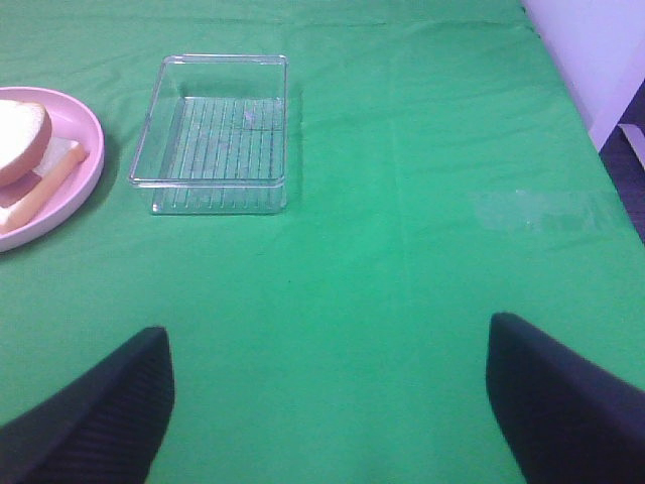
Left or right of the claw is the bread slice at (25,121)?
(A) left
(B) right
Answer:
(A)
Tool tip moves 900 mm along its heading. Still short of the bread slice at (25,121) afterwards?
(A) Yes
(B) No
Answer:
(B)
